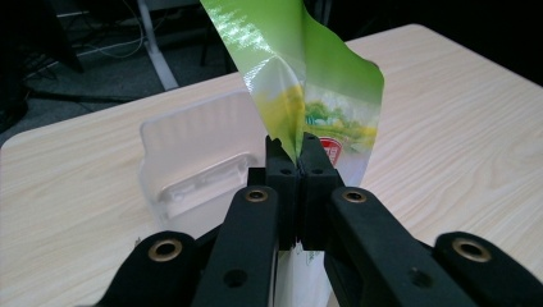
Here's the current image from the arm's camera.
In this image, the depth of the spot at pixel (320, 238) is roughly 87 mm.
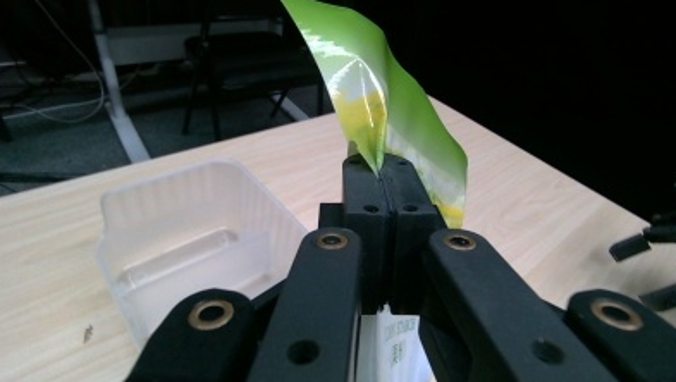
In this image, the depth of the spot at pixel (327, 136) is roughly 618 mm.
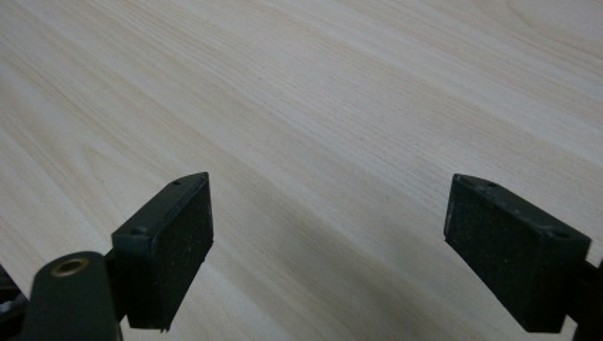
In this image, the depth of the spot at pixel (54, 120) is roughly 174 mm.
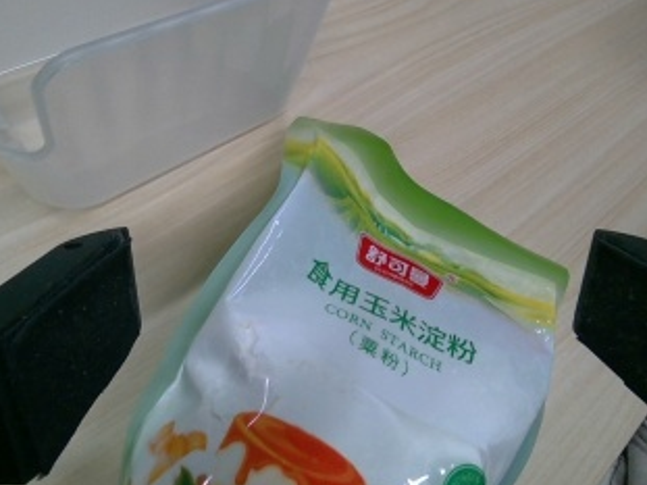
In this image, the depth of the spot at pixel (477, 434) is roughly 144 mm.
